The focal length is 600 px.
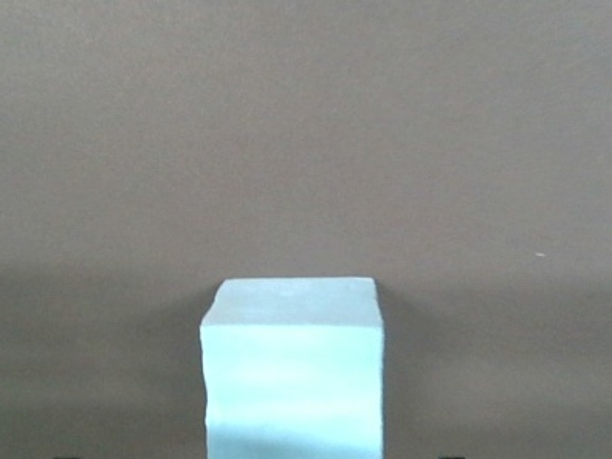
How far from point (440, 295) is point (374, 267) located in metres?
0.031

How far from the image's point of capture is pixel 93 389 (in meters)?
0.259

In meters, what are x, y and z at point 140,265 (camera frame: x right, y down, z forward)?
(-0.070, 0.015, 0.249)

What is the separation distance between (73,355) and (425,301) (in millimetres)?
154

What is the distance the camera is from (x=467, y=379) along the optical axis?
10.19 inches

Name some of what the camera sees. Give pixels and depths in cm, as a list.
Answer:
- blue block (295, 380): 19.7 cm

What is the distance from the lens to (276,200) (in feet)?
0.803

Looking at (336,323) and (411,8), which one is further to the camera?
(411,8)

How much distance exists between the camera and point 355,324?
0.196 metres

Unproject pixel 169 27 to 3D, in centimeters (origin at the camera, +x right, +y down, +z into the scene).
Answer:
(-5.2, -7.7, 23.2)

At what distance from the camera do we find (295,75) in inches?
9.28

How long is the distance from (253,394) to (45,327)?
111 millimetres

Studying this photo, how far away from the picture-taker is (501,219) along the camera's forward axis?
246 mm

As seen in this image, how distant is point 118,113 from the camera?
9.37 inches

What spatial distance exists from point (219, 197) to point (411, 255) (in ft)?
0.270

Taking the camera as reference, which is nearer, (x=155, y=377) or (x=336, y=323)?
(x=336, y=323)

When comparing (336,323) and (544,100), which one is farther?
(544,100)

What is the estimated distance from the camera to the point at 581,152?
0.792 feet
